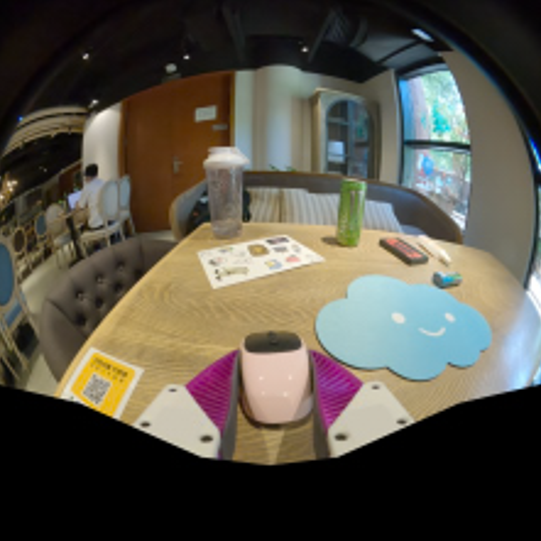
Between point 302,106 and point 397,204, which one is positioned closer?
point 397,204

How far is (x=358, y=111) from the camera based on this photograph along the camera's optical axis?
2058 millimetres

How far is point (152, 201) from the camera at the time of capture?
9.284 feet

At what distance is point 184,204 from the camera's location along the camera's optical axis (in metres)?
1.191

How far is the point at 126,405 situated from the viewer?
0.447 ft

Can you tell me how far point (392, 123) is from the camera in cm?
184.7

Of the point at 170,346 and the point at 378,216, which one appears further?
the point at 378,216

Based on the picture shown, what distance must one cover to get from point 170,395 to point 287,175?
5.206 ft

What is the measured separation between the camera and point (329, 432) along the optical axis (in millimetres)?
62

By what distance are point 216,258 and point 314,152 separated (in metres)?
2.606

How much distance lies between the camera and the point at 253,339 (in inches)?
5.97

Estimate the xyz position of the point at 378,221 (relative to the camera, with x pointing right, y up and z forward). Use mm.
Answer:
(664, 303, 1181)

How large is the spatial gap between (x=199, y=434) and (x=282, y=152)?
298.8 cm

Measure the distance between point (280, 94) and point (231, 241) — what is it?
2.924 m

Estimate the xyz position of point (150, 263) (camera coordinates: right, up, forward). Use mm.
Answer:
(-413, 26, 656)

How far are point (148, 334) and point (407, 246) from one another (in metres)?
0.562

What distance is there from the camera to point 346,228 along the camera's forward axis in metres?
0.454

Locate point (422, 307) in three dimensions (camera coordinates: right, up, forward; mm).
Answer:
(233, -56, 264)

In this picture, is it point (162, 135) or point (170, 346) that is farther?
point (162, 135)

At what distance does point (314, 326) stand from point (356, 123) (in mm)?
2971

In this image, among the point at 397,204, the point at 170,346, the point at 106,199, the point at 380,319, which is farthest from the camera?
the point at 106,199

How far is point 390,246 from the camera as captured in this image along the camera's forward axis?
45.6 centimetres

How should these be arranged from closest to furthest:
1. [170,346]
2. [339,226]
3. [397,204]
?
[170,346]
[339,226]
[397,204]
